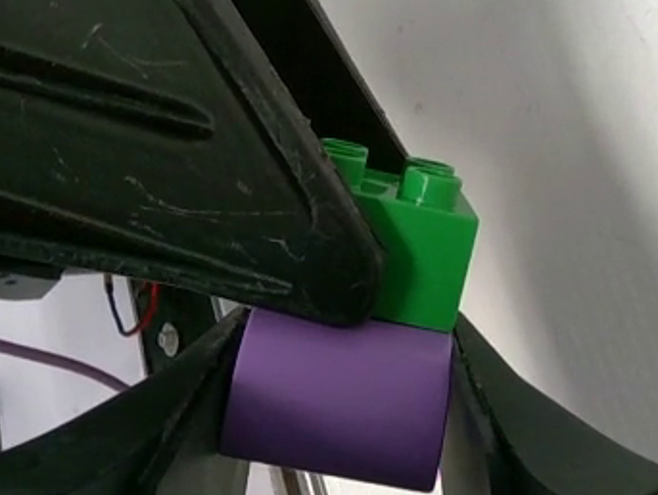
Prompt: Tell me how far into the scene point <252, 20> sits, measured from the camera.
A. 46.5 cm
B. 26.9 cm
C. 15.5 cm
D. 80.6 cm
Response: C. 15.5 cm

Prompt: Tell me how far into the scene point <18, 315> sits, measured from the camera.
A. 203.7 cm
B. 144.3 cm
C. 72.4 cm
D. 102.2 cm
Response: C. 72.4 cm

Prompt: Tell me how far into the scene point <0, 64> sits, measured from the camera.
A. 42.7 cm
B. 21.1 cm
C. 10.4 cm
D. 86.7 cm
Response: C. 10.4 cm

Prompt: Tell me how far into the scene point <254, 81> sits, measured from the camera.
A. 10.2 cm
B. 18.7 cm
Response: A. 10.2 cm

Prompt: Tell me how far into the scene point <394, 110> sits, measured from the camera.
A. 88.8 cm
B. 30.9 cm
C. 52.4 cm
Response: B. 30.9 cm

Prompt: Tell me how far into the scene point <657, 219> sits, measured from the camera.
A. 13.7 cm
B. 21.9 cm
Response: B. 21.9 cm

